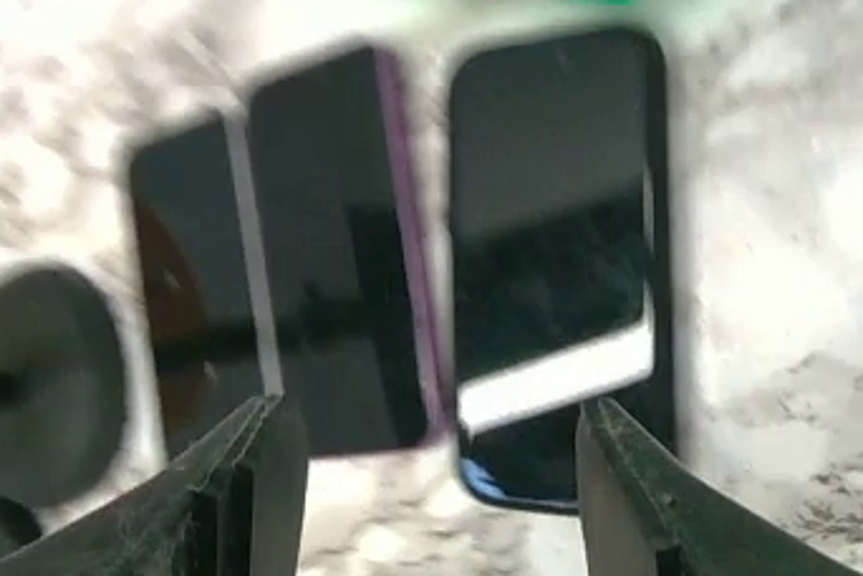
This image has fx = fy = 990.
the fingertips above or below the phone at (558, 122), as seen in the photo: below
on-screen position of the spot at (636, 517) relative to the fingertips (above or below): below
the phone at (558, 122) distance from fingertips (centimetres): 18
